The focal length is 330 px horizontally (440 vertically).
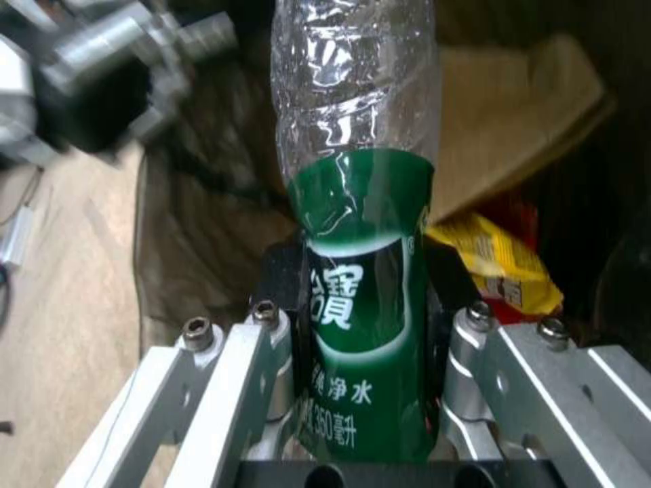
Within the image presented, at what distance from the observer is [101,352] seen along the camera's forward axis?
852 mm

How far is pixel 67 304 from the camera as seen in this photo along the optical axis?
1021mm

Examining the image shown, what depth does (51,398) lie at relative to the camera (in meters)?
0.912

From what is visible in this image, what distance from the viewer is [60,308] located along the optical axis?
104.0 centimetres

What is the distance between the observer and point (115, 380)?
30.94 inches

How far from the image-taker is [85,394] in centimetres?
83.4

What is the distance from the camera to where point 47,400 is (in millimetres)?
923

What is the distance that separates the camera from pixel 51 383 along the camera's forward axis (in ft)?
3.054
